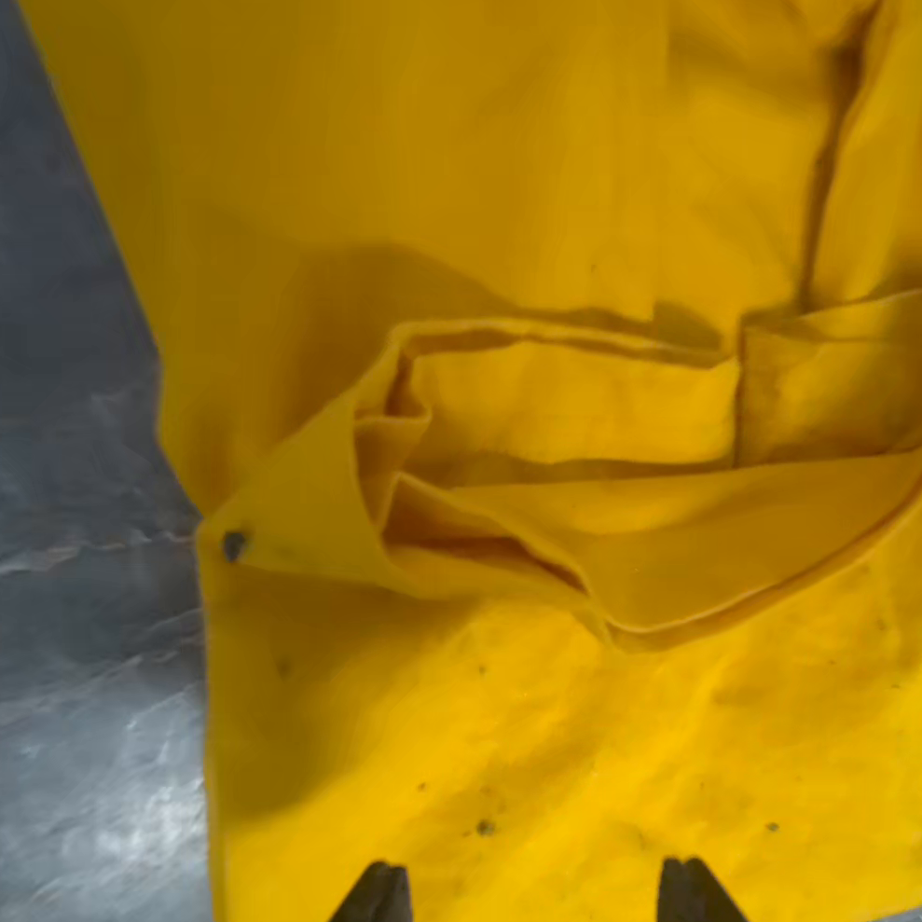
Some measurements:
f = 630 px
1. Alignment to the yellow t-shirt at 567,243, two components please: lateral and vertical. (in cm)
Approximately 0.6 cm right and 8.0 cm up.
2. What's the depth to the yellow t-shirt at 567,243, in cm?
Its depth is about 11.6 cm.
